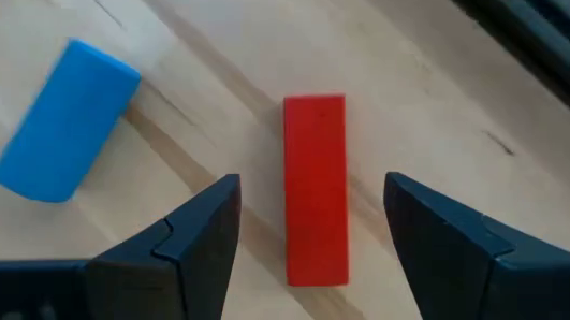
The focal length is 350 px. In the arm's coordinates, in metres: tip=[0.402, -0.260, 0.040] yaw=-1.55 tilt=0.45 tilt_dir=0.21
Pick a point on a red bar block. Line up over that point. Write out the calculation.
Red bar block: pixel (316, 191)
Where the gripper would land: (315, 180)
Gap right in the picture ≈ 0.000 m
Gap up in the picture ≈ -0.005 m
Picture right, in the arm's axes = (cos(yaw), sin(yaw)) = (cos(-1.55), sin(-1.55)) = (0.021, -1.000)
Picture up, in the arm's axes = (-sin(yaw), cos(yaw)) = (1.000, 0.021)
Move = gap right × picture right + gap up × picture up = 0.000 × (0.021, -1.000) + (-0.005) × (1.000, 0.021) = (-0.005, 0.000) m
Target = tip + move = (0.402, -0.260) + (-0.005, 0.000) = (0.397, -0.260) m
Distance to move = √((-0.005)² + 0.000²) = 0.005 m
Lined up already (within 0.02 m)? 0.005 < 0.02, so yes
